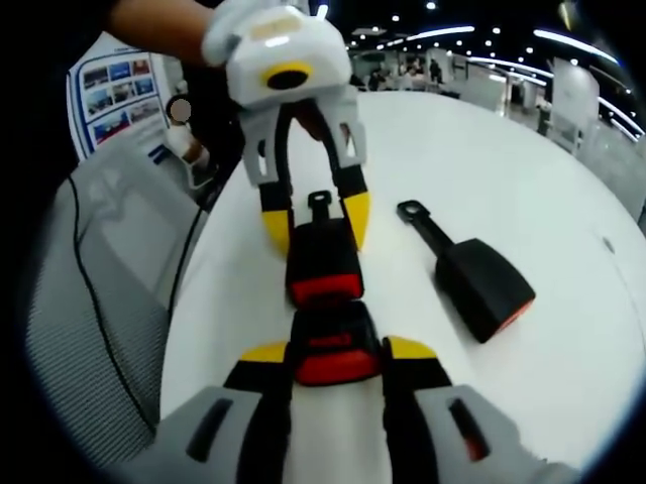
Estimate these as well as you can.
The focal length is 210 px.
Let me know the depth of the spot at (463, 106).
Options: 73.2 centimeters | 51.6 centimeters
73.2 centimeters
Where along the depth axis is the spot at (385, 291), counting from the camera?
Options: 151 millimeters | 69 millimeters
151 millimeters
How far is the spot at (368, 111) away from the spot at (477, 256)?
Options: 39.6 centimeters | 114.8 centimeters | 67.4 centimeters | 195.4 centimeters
67.4 centimeters
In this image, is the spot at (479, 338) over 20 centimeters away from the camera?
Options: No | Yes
No
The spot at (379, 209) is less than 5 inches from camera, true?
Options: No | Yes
No
